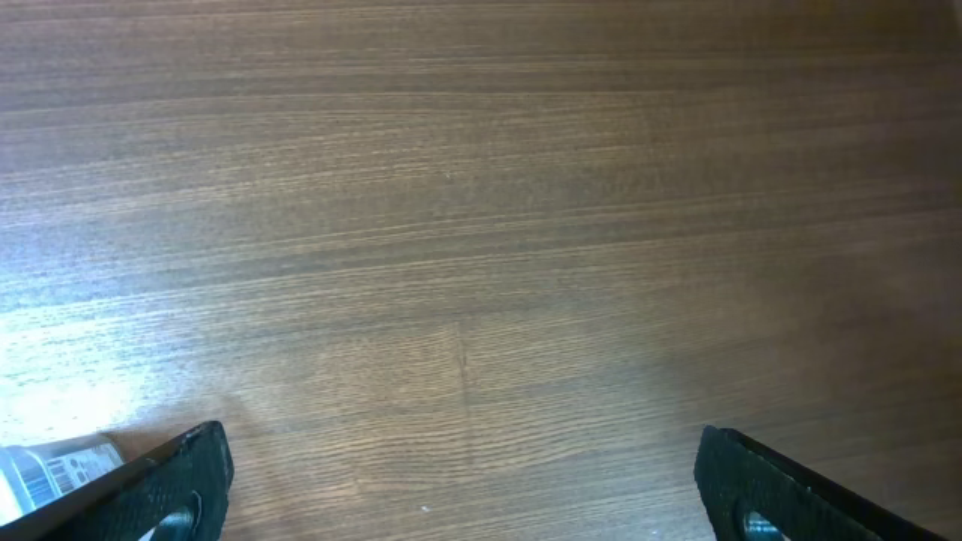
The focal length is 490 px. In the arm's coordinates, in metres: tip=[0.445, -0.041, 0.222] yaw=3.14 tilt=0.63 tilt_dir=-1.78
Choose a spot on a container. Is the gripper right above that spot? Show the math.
Container: at (45, 471)
Going straight down, the gripper lands at: (424, 386)
Gap right in the picture ≈ -0.178 m
Gap up in the picture ≈ -0.036 m
Picture right, in the arm's axes = (cos(yaw), sin(yaw)) = (cos(3.14), sin(3.14)) = (-1.000, 0.002)
Picture up, in the arm's axes = (-sin(yaw), cos(yaw)) = (-0.002, -1.000)
Move = gap right × picture right + gap up × picture up = -0.178 × (-1.000, 0.002) + (-0.036) × (-0.002, -1.000) = (0.178, 0.036) m
Target = tip + move = (0.445, -0.041) + (0.178, 0.036) = (0.623, -0.005) m
Distance to move = √(0.178² + 0.036²) = 0.182 m
Lined up (within 0.02 m)? 0.182 ≥ 0.02, so no
